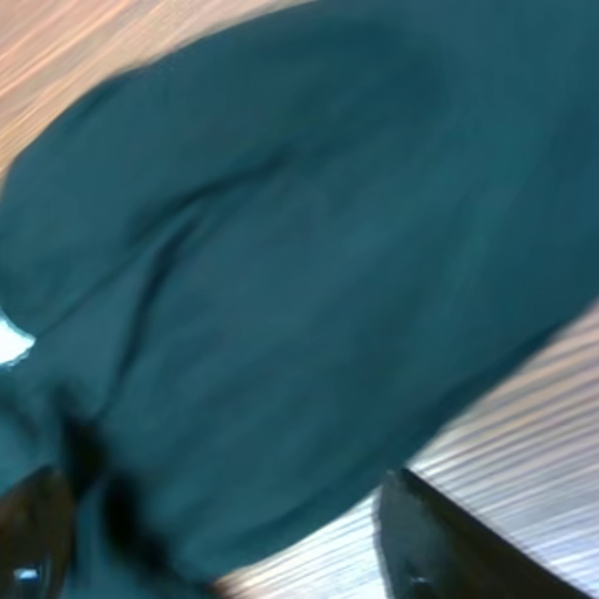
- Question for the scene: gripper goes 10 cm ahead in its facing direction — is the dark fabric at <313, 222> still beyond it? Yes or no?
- yes
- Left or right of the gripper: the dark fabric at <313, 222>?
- right
